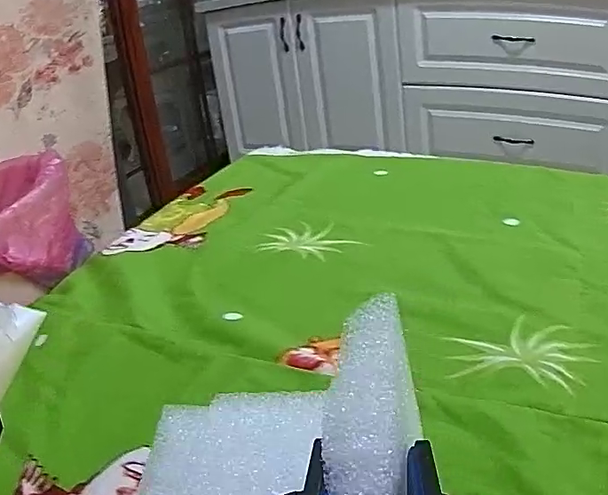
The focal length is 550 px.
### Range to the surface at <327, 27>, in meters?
1.77 meters

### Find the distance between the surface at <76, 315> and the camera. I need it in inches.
14 inches

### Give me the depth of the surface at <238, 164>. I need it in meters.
0.58 meters

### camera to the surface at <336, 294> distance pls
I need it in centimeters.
33 centimeters

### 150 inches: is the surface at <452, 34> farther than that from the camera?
Nope

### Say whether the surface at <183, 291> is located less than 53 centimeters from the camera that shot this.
Yep

